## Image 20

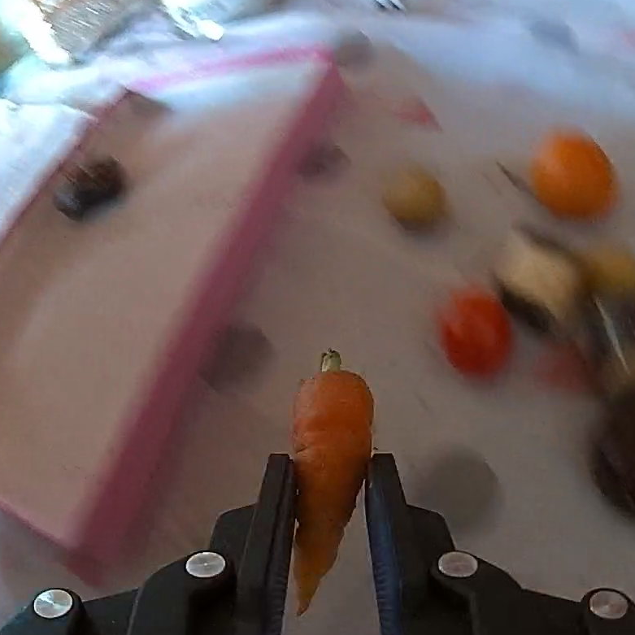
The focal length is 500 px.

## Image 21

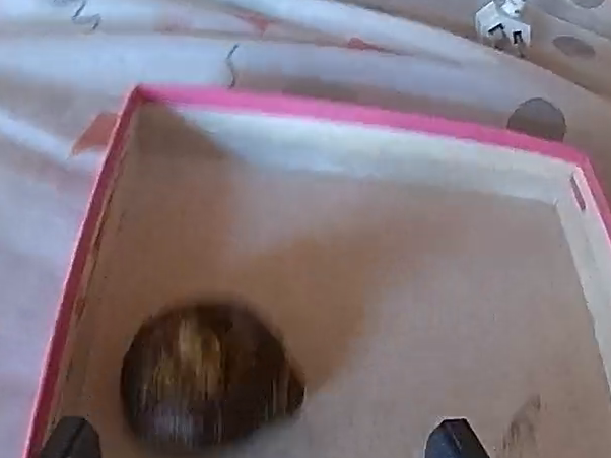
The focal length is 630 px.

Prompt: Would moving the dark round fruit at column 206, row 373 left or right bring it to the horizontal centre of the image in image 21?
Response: right

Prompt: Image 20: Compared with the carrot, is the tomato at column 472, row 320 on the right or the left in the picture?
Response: right

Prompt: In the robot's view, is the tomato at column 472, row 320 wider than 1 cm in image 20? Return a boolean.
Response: true

